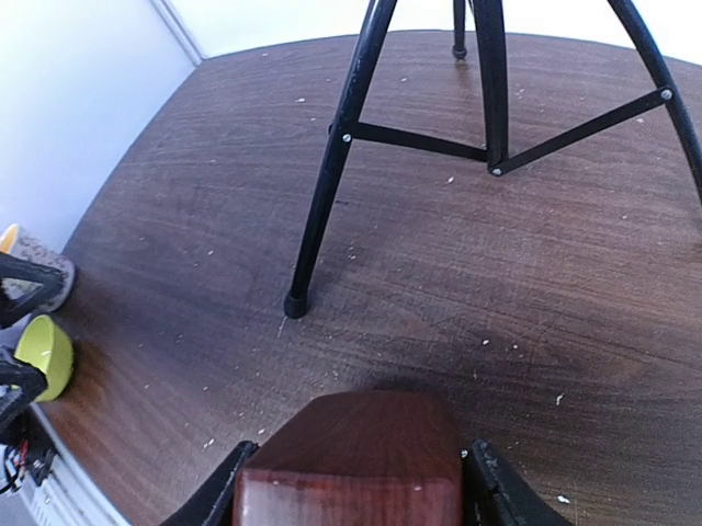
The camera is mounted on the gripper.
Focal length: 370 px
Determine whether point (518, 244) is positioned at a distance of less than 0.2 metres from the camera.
No
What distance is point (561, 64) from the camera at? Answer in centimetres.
36.2 centimetres
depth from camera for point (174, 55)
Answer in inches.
25.9 inches
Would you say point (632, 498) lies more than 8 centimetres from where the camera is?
Yes
